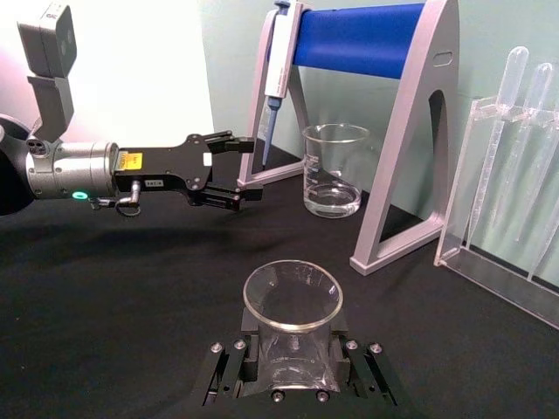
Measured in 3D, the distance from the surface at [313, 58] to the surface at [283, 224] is 222 millimetres.
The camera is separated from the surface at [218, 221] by 495 millimetres.
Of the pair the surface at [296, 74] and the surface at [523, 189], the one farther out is the surface at [296, 74].
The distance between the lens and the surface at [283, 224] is 484 millimetres.
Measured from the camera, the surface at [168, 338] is 315 millimetres away.
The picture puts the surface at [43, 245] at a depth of 454 millimetres.
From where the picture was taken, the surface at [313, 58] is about 434 millimetres away.
